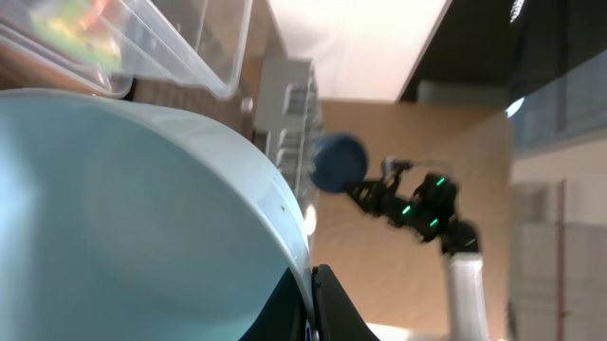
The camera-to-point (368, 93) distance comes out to 109.3 centimeters.
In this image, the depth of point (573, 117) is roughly 234.1 centimeters.
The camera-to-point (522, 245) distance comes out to 270.7 centimeters.
